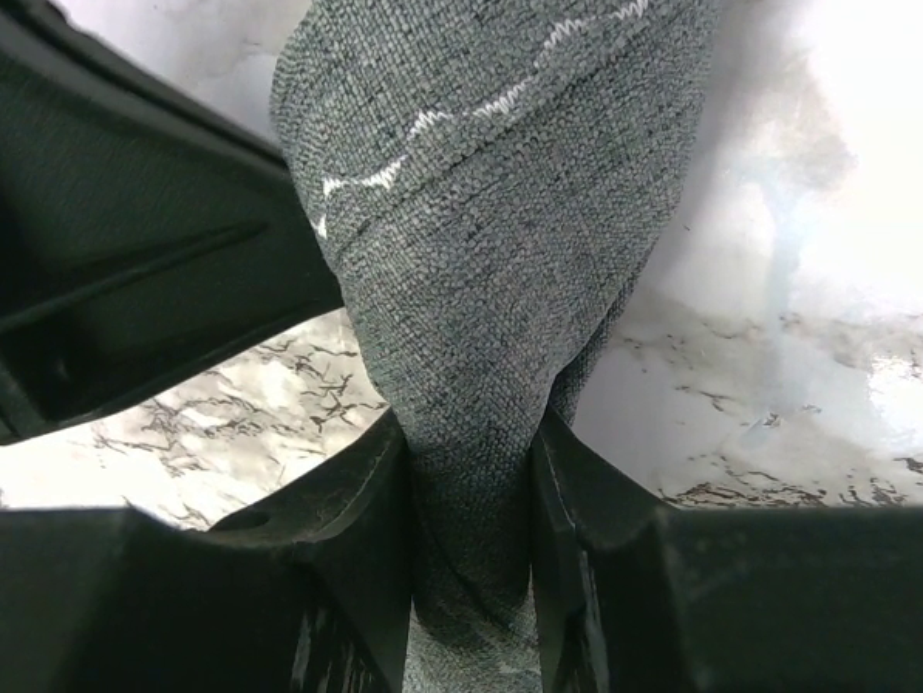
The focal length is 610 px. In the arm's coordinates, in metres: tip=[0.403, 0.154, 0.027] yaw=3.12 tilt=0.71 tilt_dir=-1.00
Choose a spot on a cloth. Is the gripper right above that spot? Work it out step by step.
Cloth: at (486, 113)
Spot straight below the gripper: (492, 390)
Error right in the image: about 0.026 m
Error up in the image: about 0.066 m
Image right, in the arm's axes = (cos(yaw), sin(yaw)) = (cos(3.12), sin(3.12)) = (-1.000, 0.022)
Image up, in the arm's axes = (-sin(yaw), cos(yaw)) = (-0.022, -1.000)
Move = error right * image right + error up * image up = 0.026 * (-1.000, 0.022) + 0.066 * (-0.022, -1.000) = (-0.027, -0.065) m
Target = tip + move = (0.403, 0.154) + (-0.027, -0.065) = (0.376, 0.089) m
Distance to move = sqrt((-0.027)^2 + (-0.065)^2) = 0.070 m
Lined up (within 0.02 m)? 0.070 >= 0.02, so no
